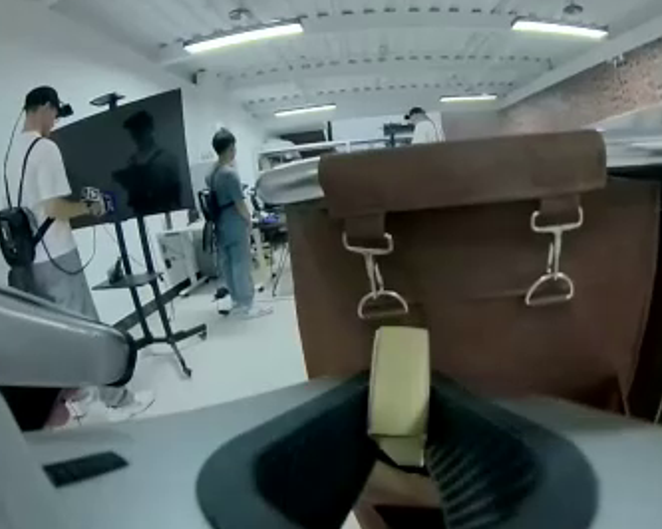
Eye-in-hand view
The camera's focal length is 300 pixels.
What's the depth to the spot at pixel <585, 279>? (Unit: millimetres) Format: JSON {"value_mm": 142}
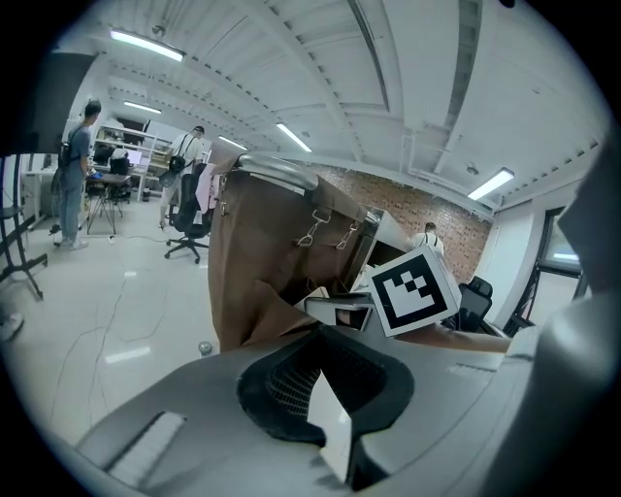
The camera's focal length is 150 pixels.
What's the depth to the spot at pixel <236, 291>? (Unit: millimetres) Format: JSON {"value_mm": 211}
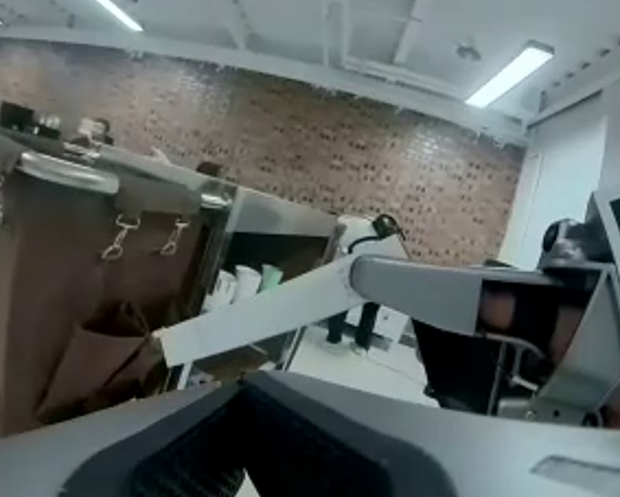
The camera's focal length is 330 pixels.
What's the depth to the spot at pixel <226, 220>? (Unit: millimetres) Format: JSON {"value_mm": 523}
